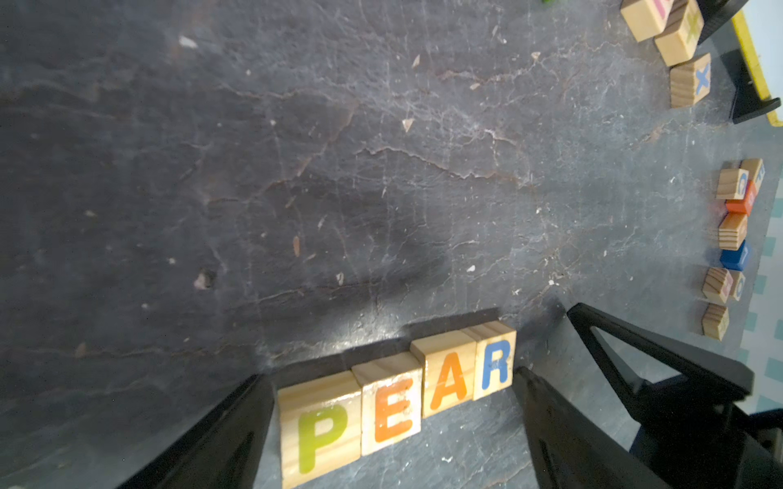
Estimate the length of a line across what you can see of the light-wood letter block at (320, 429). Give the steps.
Physical span ≈ 3.0 cm
Opposite edges: (281, 432), (361, 427)
Apparent span = √((361 - 281)² + (432 - 427)²) = 80 px
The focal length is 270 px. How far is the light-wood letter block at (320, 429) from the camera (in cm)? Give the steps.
Distance = focal length · physical span / apparent span = 270 · 3.0 / 80 = 10.1 cm
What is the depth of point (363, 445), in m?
0.11
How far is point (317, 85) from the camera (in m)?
0.10
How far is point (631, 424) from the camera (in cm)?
26.9
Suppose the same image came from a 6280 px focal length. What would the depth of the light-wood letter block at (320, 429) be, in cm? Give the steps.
Distance = focal length · physical span / apparent span = 6280 · 3.0 / 80 = 235.5 cm
